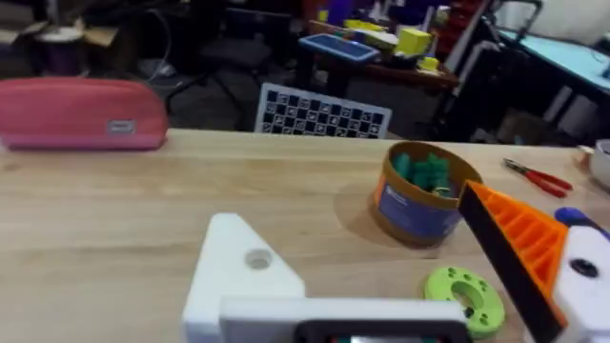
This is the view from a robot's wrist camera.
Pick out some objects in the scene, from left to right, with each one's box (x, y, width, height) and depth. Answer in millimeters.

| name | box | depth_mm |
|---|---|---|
| pink pencil case | [0, 77, 168, 73] | 481 |
| black office chair | [165, 0, 126, 131] | 2542 |
| checkerboard calibration board | [254, 83, 138, 56] | 1648 |
| brown round container | [373, 142, 109, 103] | 457 |
| green plastic piece | [393, 153, 17, 27] | 510 |
| yellow box | [395, 28, 36, 27] | 1588 |
| green plastic piece | [412, 174, 17, 17] | 501 |
| green plastic piece | [414, 161, 16, 12] | 514 |
| green plastic ring | [424, 267, 81, 72] | 399 |
| green plastic piece | [428, 153, 23, 43] | 487 |
| black office chair | [433, 0, 109, 142] | 2354 |
| red pliers | [503, 158, 70, 40] | 697 |
| white bowl | [590, 139, 20, 49] | 723 |

